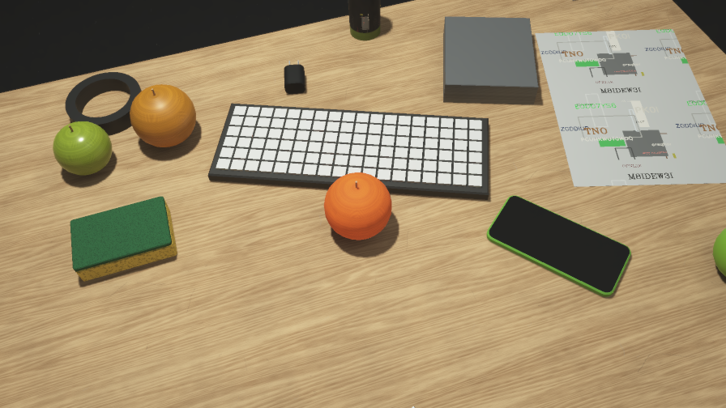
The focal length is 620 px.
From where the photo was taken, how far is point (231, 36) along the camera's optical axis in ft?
6.482

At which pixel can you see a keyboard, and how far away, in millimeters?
[354,146], 817 millimeters

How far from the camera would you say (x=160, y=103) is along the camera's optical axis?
2.604 feet

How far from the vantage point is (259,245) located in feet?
2.471

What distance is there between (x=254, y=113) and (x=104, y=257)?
0.276m

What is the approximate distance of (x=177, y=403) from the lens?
64.4 centimetres

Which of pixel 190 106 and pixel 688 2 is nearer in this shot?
pixel 190 106

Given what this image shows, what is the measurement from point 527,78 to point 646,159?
188 mm

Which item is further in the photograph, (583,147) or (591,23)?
(591,23)

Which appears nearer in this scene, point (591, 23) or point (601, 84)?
point (601, 84)

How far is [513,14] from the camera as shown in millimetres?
989

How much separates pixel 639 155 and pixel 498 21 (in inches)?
11.24

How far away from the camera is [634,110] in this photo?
86.1 centimetres

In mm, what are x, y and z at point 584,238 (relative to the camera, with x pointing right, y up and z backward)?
(261, -41, -734)

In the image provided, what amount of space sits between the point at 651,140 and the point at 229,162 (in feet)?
1.830

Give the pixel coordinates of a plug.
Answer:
[294, 78]

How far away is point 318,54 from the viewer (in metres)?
0.950

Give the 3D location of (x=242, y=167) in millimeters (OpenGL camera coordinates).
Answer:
(-155, 46, -803)

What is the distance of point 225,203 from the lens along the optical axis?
0.792 m

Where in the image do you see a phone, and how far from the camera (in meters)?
(560,245), 0.730 meters
